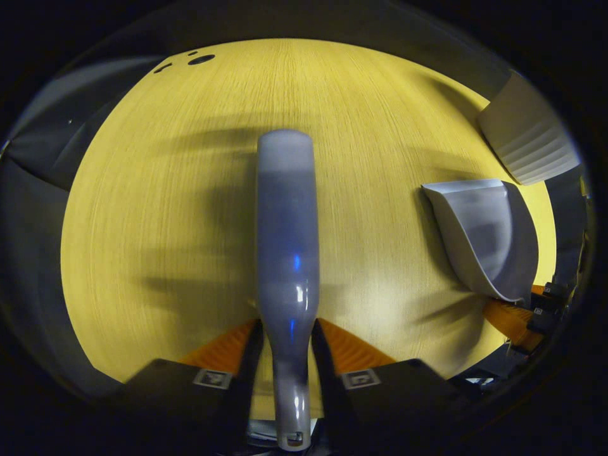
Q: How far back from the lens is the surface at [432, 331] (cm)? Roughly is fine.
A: 15
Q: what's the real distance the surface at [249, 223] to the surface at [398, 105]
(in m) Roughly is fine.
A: 0.25
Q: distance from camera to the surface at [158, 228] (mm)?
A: 141
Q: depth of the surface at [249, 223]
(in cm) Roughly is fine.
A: 15
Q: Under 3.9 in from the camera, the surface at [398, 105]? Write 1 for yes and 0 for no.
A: 0
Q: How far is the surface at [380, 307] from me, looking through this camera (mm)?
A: 153
